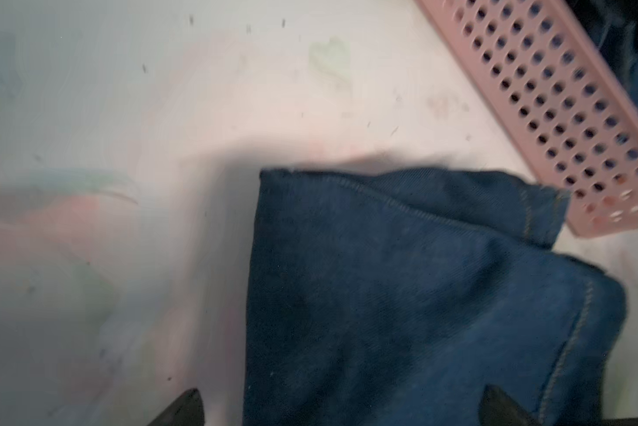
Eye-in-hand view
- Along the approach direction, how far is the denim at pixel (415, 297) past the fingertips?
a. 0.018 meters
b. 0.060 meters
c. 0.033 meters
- b
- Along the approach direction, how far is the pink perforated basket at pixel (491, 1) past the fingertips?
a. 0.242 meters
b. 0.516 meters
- a
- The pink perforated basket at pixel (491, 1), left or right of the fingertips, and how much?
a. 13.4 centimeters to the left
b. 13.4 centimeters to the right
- b
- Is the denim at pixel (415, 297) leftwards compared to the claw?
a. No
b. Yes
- a
